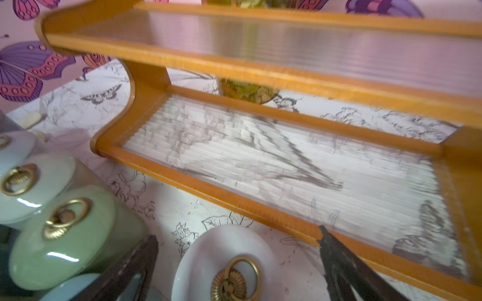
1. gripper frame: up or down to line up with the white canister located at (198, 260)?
down
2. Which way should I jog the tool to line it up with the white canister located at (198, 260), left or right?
left
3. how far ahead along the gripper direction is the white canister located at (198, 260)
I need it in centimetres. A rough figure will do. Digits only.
1
